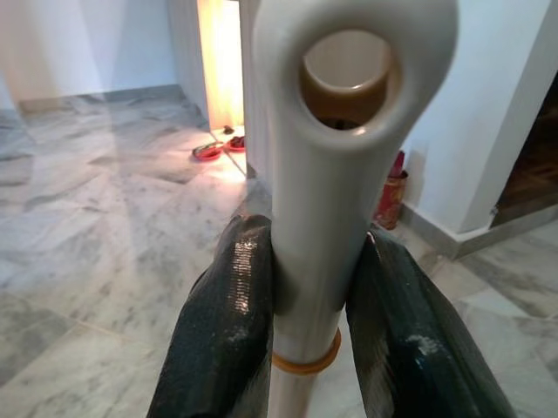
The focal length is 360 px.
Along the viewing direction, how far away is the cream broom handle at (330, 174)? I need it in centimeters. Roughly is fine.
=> 6 cm
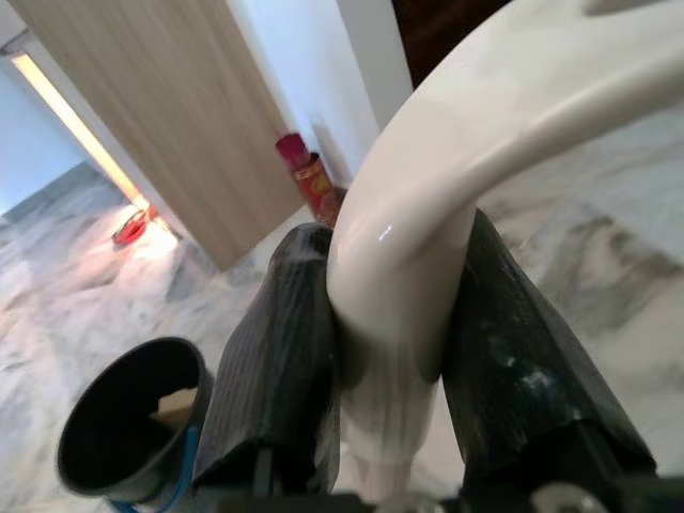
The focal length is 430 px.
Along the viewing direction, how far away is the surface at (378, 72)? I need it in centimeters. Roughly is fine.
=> 96 cm
